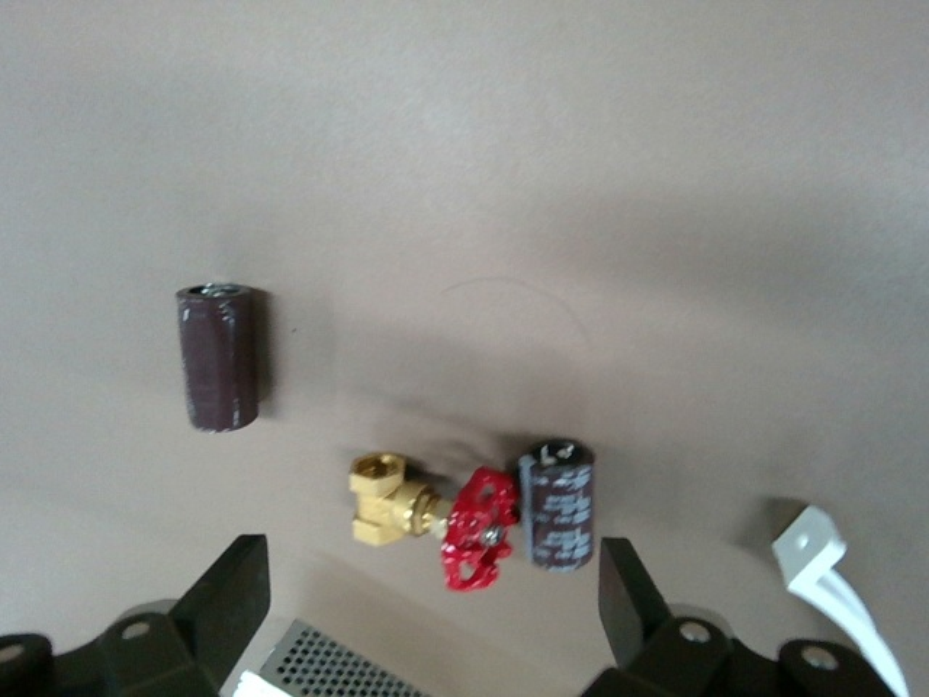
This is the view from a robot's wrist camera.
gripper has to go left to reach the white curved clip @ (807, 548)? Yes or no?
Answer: no
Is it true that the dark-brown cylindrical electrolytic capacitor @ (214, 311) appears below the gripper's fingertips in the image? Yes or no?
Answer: no
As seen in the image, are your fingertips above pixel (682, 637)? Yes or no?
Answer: yes
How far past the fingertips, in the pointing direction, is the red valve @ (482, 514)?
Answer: 5.2 cm
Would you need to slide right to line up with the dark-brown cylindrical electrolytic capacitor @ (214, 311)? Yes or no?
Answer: no
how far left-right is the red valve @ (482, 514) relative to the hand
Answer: 1.5 cm right
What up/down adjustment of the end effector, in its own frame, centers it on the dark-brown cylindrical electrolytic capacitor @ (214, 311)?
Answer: 7.4 cm up
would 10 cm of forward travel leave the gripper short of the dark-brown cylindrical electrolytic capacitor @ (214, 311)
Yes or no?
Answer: no
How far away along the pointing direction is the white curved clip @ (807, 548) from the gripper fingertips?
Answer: 4.5 cm
